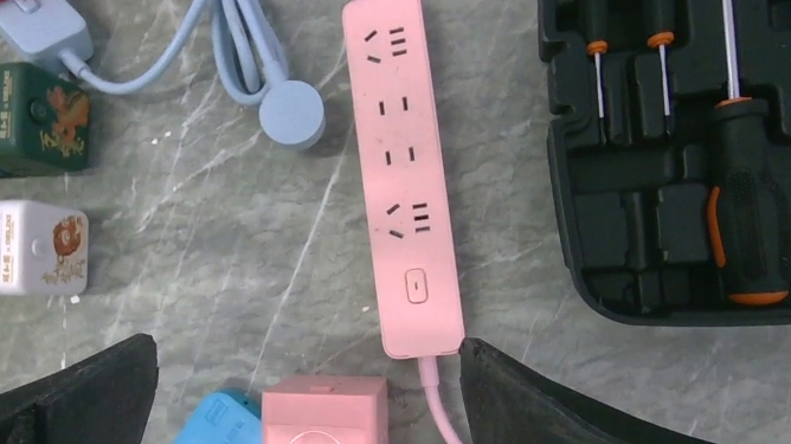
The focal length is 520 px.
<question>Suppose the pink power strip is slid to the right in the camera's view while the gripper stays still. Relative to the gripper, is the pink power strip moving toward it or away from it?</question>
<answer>away from it</answer>
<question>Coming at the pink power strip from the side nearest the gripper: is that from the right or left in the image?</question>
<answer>left</answer>
